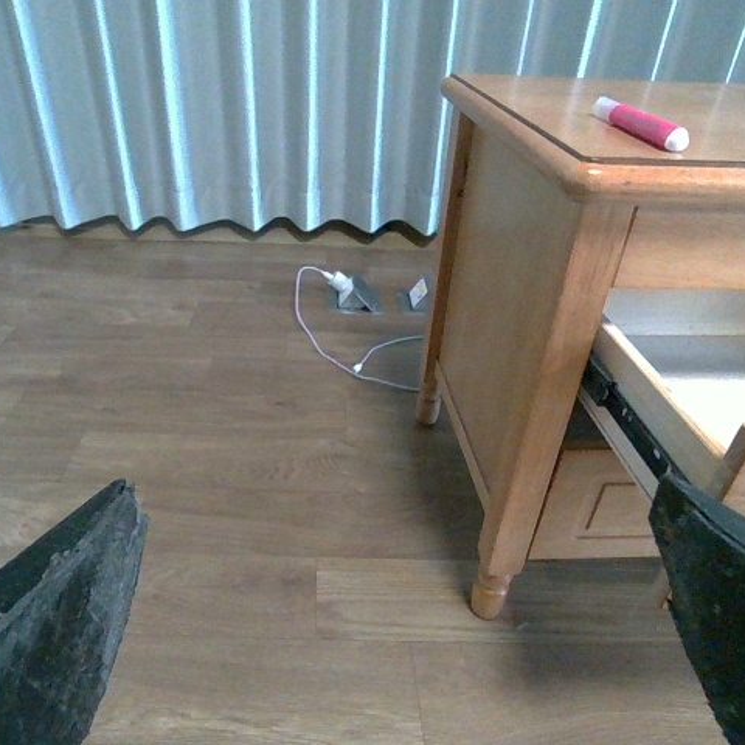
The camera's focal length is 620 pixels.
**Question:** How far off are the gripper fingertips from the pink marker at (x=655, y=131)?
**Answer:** Around 16.9 in, I'd say.

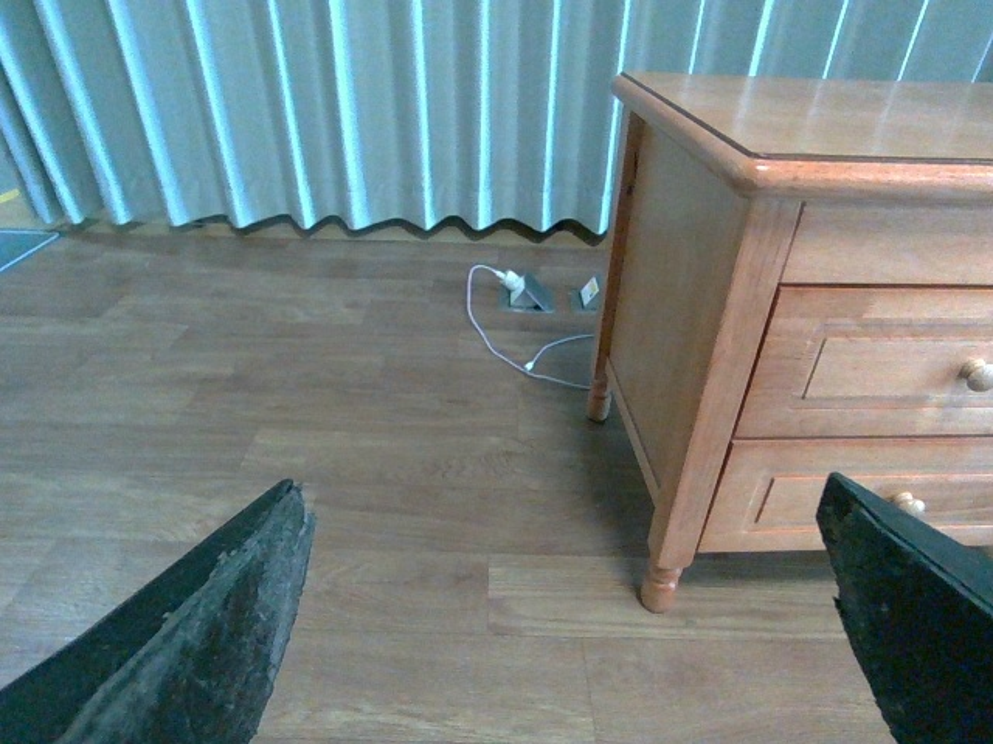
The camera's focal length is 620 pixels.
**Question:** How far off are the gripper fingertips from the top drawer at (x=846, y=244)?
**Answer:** Around 16.7 in, I'd say.

